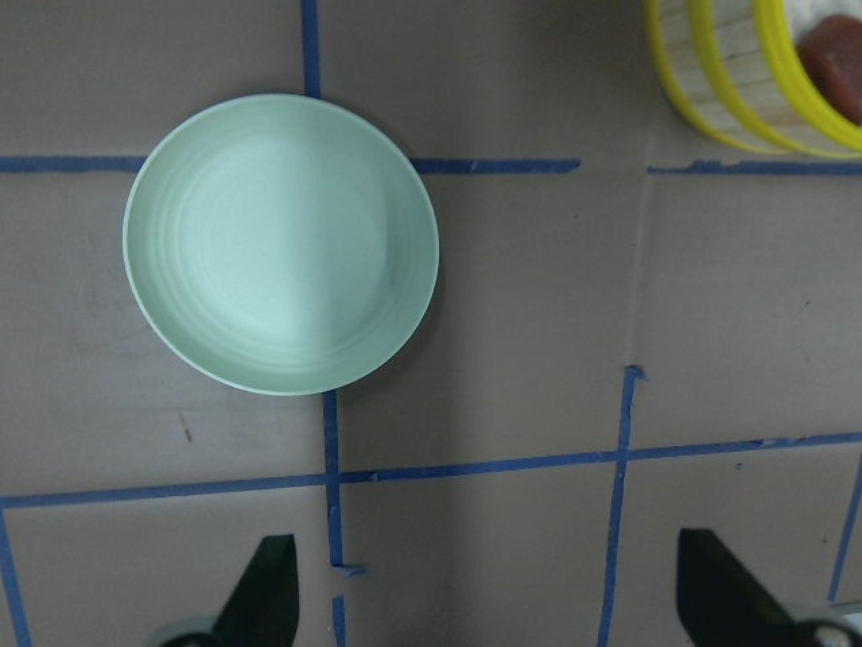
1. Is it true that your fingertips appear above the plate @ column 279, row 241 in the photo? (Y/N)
N
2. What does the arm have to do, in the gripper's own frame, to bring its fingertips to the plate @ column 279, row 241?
left by 12.1cm, up by 8.4cm, forward by 27.7cm
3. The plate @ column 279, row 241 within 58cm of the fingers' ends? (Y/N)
Y
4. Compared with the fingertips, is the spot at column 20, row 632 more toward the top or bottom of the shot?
bottom
